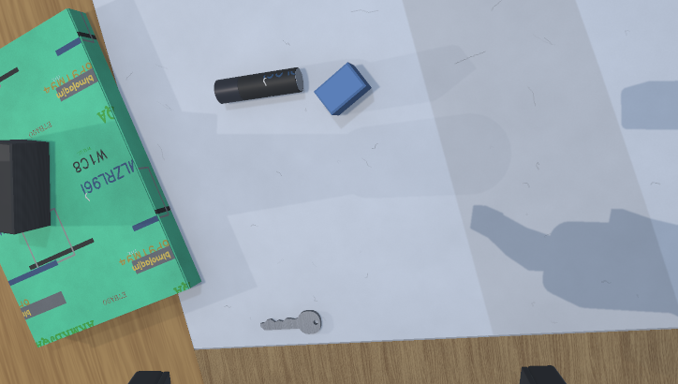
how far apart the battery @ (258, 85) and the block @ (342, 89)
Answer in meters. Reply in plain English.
Estimated: 0.065 m.
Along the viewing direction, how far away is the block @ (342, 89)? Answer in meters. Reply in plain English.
Approximately 0.346 m.
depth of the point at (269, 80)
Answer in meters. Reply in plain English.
I'd estimate 0.365 m.
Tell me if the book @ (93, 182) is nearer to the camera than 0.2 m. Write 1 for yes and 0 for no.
0
